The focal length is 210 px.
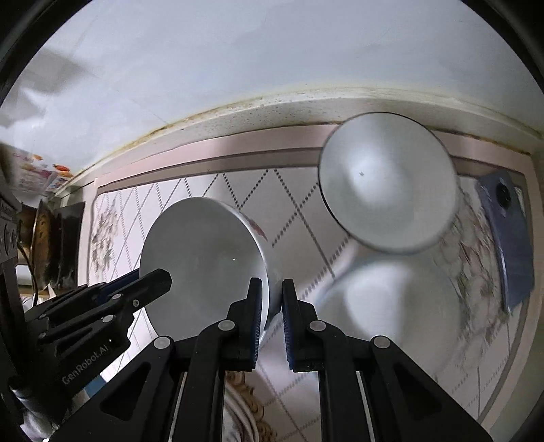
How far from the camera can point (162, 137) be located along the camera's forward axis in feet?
0.826

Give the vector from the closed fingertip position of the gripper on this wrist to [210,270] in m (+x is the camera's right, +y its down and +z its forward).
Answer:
(-0.047, -0.006, 0.026)

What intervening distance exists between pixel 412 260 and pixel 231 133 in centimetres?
25.1

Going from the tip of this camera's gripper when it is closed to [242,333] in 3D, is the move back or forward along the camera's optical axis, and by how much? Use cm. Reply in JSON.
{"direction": "back", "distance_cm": 5.6}

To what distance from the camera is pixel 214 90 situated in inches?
7.08

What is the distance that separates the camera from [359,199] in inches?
7.24

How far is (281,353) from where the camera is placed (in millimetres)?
190

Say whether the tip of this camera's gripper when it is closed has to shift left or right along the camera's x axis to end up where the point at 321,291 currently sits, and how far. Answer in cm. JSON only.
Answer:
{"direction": "right", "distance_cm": 4.7}

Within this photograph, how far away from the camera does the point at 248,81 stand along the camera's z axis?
168mm

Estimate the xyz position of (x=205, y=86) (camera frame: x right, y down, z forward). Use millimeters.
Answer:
(-69, -151, 173)

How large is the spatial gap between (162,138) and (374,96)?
0.276m

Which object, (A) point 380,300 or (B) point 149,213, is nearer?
(A) point 380,300

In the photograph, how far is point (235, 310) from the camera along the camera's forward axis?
87mm

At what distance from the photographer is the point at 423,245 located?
11.2cm

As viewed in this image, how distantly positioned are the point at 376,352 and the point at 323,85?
0.214m

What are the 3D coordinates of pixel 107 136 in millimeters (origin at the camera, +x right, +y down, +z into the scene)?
(-275, -159, 245)

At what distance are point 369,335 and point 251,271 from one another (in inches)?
5.03

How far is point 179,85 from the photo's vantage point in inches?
6.55

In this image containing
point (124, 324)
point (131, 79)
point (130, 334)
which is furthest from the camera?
point (130, 334)

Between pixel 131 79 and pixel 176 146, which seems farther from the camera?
pixel 176 146

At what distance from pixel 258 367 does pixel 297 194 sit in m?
0.192

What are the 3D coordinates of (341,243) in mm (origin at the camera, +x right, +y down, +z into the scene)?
(65, 11, 188)

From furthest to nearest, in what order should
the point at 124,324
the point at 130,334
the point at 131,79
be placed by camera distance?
the point at 130,334 > the point at 131,79 > the point at 124,324

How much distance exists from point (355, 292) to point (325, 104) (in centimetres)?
18.6

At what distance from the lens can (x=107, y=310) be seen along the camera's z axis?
3.91 inches

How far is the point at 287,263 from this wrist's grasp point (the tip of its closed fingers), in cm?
7.5

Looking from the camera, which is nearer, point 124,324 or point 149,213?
point 124,324
